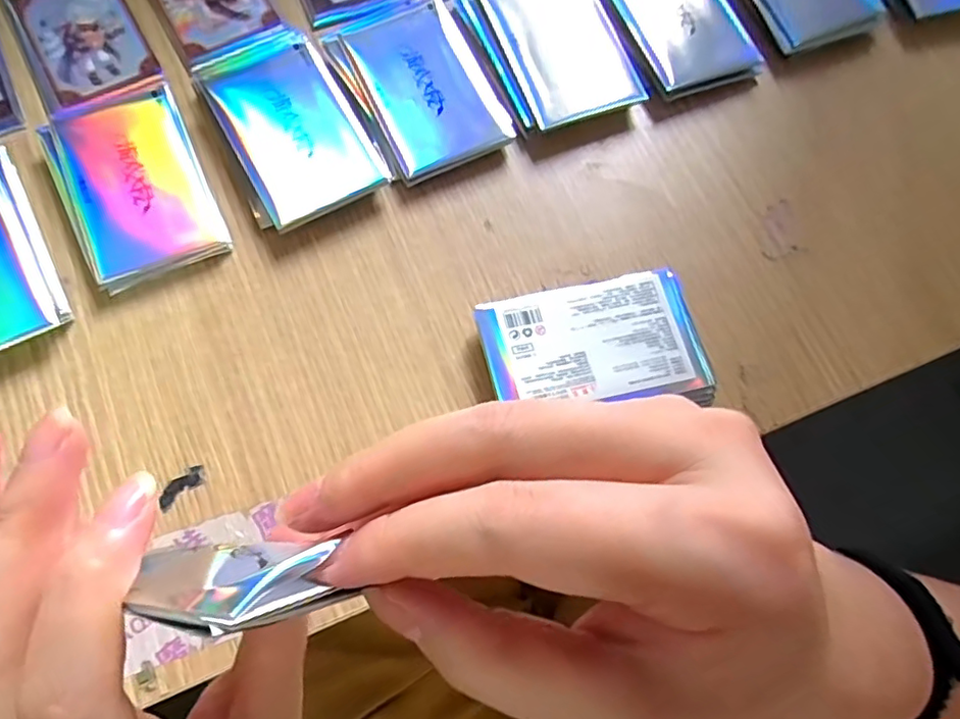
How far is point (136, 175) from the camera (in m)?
0.287
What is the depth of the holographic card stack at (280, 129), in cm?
30.4
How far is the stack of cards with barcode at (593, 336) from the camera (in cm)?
27.6
